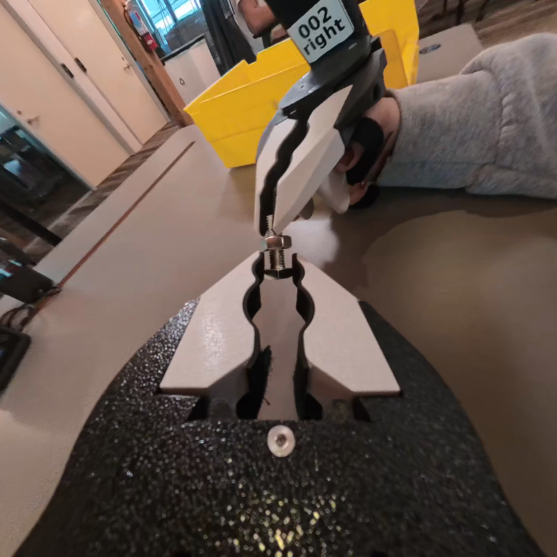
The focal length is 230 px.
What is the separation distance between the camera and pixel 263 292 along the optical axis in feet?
0.71

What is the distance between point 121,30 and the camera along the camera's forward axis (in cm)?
254.0

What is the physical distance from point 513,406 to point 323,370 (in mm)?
118

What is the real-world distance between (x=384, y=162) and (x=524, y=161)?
92 millimetres

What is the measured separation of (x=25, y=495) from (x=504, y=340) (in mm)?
349

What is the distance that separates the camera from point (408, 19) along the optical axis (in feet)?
1.09

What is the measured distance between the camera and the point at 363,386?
0.06 metres

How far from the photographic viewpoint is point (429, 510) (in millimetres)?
41

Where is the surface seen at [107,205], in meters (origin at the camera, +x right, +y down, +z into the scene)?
(-0.402, -0.170, 0.548)

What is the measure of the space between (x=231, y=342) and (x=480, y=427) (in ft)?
0.43

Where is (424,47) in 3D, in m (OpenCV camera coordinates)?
(0.269, -0.426, 0.430)

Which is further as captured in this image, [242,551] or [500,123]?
[500,123]

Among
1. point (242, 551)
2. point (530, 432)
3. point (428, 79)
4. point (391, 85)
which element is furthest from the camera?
point (428, 79)

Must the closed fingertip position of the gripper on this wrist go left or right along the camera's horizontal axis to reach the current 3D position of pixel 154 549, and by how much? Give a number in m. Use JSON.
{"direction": "left", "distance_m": 0.020}

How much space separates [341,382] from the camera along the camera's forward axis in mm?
65

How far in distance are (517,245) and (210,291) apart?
204 millimetres

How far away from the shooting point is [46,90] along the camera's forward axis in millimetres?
2938

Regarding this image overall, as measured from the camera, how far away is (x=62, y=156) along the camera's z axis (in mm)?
3075

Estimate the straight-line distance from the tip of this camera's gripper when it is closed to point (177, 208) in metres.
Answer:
0.32

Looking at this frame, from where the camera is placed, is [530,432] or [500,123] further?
[500,123]

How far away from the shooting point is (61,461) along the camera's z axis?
18.5cm

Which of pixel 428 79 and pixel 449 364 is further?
pixel 428 79

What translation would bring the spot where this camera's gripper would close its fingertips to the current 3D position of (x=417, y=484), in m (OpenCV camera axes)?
(0.026, 0.054, -0.108)

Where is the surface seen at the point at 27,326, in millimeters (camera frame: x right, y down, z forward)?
(-361, 69, 336)

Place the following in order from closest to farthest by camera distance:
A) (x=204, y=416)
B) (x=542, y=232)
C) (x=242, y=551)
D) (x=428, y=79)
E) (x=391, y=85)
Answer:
1. (x=242, y=551)
2. (x=204, y=416)
3. (x=542, y=232)
4. (x=391, y=85)
5. (x=428, y=79)

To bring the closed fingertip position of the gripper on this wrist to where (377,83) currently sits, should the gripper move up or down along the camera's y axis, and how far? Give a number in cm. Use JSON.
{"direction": "up", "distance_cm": 9.8}

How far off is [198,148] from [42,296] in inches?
17.11
